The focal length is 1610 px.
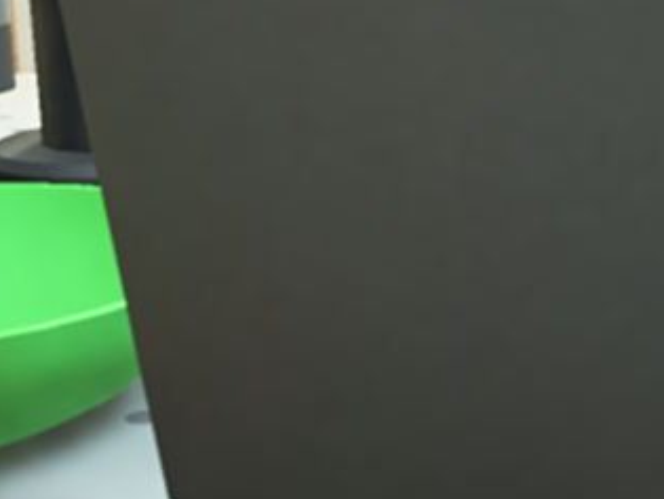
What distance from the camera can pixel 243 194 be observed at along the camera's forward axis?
0.923 feet

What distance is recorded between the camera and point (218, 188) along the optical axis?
284mm

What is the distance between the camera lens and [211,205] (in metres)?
0.287

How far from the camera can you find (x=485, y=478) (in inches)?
10.81

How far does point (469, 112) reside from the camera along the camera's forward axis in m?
0.246

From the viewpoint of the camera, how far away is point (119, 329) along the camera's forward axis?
1.153ft

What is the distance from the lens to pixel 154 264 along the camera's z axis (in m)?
0.302

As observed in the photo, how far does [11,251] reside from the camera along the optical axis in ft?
1.564
